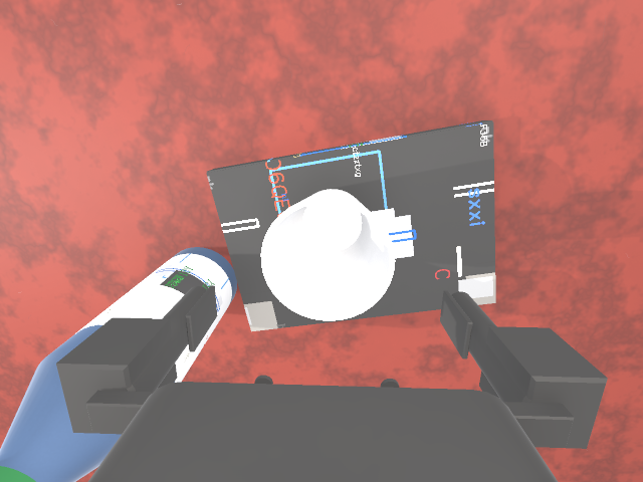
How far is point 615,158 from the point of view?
0.782 feet

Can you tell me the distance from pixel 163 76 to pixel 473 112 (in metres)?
0.219

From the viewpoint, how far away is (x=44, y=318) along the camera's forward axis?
0.316 metres

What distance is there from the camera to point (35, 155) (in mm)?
265

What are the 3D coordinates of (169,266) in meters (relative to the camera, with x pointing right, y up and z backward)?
(-0.110, -0.018, -0.245)

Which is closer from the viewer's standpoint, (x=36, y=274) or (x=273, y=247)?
(x=273, y=247)

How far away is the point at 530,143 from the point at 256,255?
0.704ft

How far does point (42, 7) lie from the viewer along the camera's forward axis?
23.0 centimetres

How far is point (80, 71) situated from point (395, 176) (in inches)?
9.28

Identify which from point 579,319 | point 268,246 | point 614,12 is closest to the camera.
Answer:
point 268,246

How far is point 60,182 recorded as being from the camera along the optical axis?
27.1 centimetres

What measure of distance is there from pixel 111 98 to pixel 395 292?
256 millimetres

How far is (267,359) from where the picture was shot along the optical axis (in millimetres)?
316

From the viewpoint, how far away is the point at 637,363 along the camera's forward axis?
29.2cm

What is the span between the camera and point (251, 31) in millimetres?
227

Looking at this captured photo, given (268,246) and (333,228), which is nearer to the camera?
(268,246)

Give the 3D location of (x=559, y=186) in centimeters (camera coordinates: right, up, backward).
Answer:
(17.3, 4.0, -24.7)

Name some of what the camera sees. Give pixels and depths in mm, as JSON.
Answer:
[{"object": "bottle", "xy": [43, 408], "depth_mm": 138}, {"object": "cup", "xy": [328, 257], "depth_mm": 245}, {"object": "book", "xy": [397, 186], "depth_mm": 238}]
